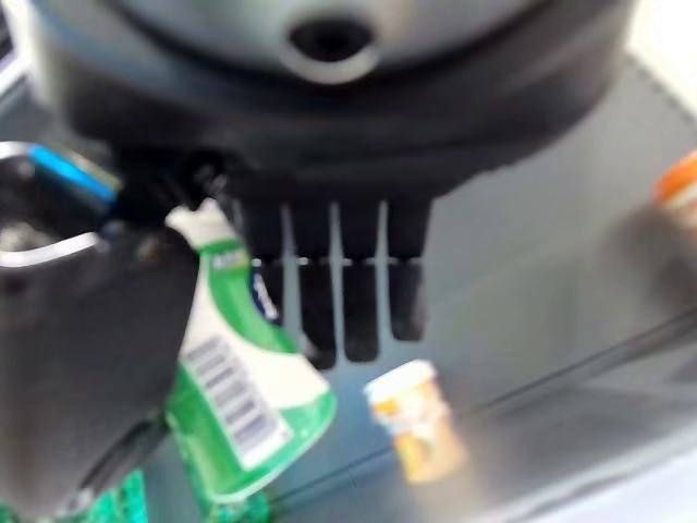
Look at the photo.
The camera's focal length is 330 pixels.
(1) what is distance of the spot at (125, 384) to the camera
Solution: 3.0 in
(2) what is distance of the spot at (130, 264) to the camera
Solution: 2.5 in
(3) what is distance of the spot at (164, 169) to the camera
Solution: 2.7 in
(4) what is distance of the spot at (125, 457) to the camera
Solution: 3.3 in
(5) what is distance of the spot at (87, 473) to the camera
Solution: 3.0 in
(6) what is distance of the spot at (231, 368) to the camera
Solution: 3.4 in
